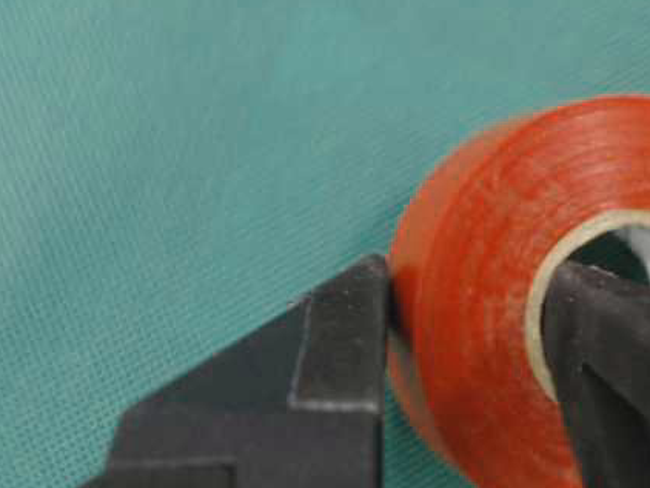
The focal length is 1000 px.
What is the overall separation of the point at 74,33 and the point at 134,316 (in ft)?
0.170

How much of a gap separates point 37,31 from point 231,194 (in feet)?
0.148

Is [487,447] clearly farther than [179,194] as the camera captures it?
No

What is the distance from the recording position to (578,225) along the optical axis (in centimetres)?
15.5

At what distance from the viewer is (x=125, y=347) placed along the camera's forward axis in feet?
0.572

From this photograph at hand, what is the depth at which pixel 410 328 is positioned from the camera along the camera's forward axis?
0.505 feet

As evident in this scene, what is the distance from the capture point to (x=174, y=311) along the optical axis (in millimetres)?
176

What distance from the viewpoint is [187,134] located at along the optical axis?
7.08 inches

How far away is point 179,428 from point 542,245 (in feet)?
0.280

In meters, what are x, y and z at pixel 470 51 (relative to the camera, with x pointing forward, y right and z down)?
(0.192, 0.028, -0.037)

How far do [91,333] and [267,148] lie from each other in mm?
45

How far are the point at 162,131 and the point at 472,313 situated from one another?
0.065 m

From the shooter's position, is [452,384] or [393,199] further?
[393,199]

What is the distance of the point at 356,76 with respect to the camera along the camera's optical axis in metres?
0.186

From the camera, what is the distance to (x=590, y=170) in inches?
6.10

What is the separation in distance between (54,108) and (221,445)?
0.361 ft

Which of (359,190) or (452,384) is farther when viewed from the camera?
(359,190)

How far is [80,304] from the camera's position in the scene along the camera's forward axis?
0.570ft

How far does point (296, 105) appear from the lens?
0.184 metres

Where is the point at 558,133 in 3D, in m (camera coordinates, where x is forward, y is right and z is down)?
(0.154, 0.036, -0.017)

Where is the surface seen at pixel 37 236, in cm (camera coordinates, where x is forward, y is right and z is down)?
(17.4, -5.0, -0.1)
